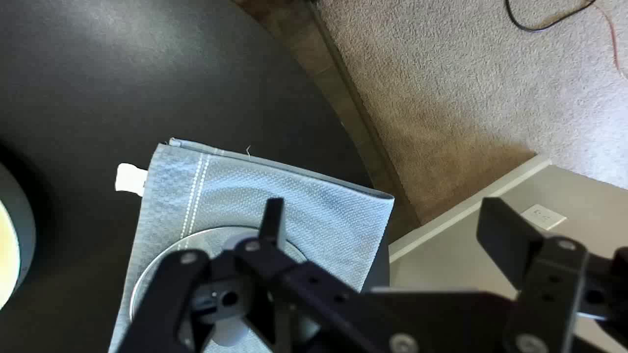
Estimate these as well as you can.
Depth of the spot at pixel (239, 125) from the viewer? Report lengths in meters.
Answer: 0.469 m
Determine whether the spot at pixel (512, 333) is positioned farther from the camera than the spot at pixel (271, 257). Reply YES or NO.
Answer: NO
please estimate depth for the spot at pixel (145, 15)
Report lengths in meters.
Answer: 0.410 m
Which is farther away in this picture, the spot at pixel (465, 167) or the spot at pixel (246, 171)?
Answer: The spot at pixel (465, 167)
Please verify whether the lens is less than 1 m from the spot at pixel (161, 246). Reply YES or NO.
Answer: YES
